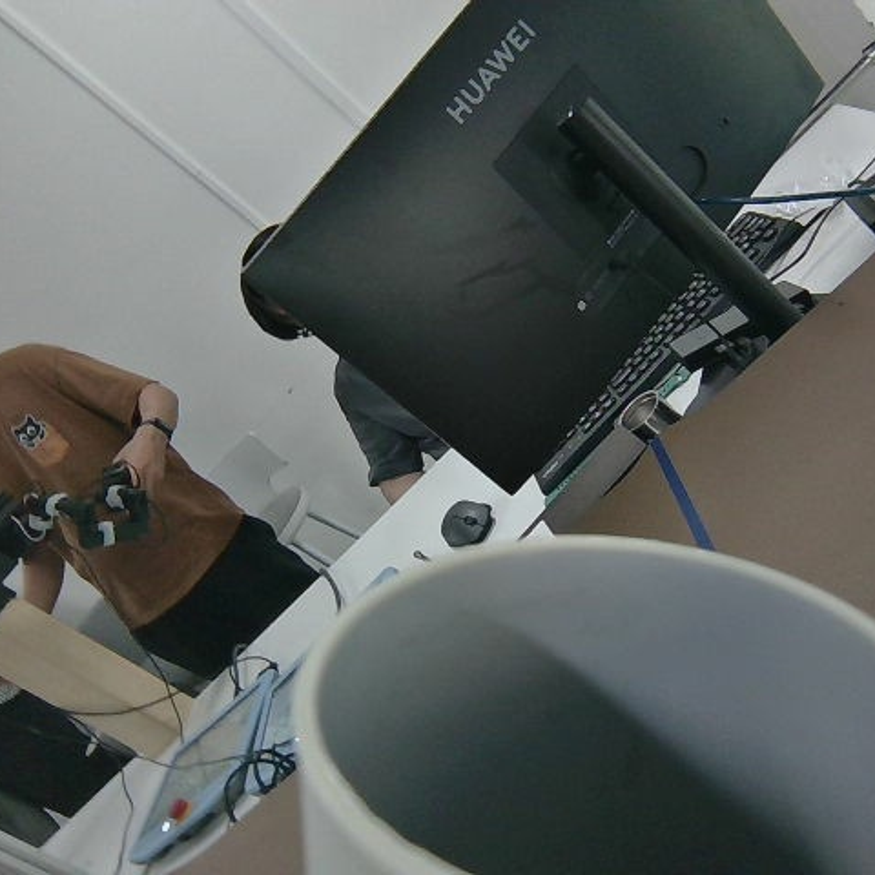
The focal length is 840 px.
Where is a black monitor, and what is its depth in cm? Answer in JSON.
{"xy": [465, 256], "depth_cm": 73.2}
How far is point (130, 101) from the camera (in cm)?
231.1
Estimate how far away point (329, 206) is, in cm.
68.8
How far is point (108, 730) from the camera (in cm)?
160.3
